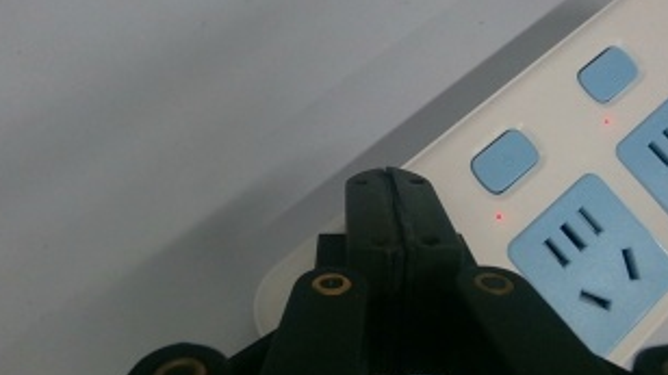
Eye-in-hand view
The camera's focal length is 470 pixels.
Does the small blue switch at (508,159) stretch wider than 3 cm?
No.
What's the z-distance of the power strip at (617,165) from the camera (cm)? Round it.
Roughly 12 cm.
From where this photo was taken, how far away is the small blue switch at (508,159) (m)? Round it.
Roughly 0.12 m.
